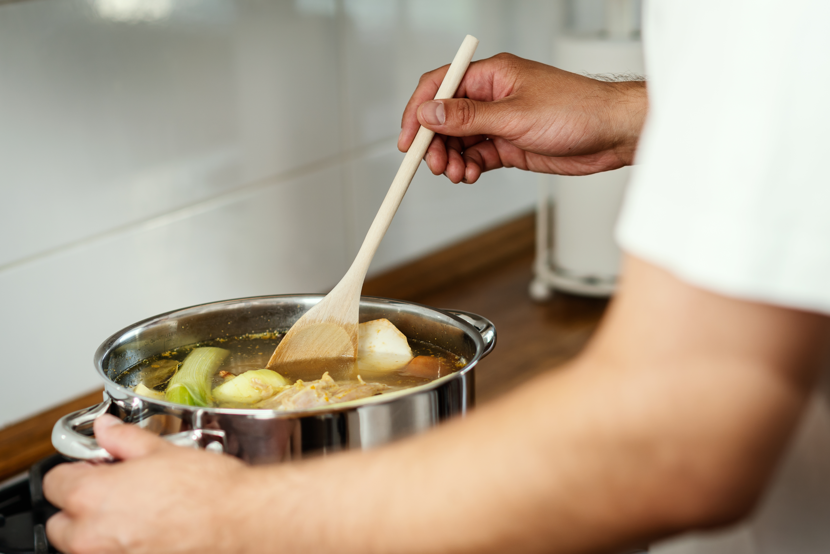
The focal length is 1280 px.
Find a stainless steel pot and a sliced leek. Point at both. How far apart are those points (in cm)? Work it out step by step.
Stainless steel pot: pixel (278, 423), depth ≈ 74.5 cm
Sliced leek: pixel (196, 376), depth ≈ 88.1 cm
Offset in the image plane ≈ 7.3 cm
Depth offset = 88.1 − 74.5 = 13.6 cm
Straight-line distance = √(offset in the image plane² + depth offset²) = √(7.3² + 13.6²) = 15.4 cm
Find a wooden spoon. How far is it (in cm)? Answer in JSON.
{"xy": [344, 299], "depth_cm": 93.9}
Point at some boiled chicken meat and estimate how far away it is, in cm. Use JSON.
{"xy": [320, 393], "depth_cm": 83.8}
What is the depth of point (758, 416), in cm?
60.7
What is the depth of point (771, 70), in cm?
58.7
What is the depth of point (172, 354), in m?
0.909
